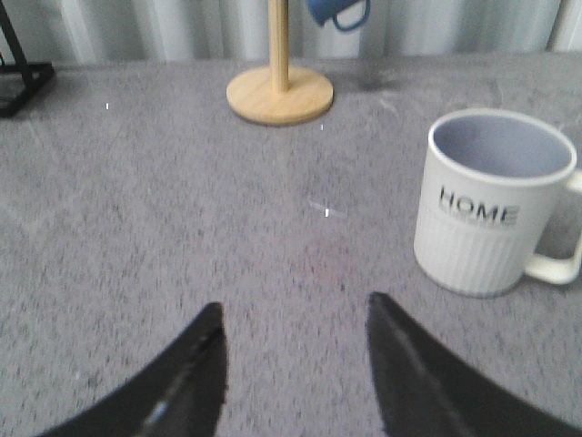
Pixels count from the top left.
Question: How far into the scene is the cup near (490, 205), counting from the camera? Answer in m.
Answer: 0.257 m from the camera.

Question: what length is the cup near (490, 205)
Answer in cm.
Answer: 12.5 cm, roughly.

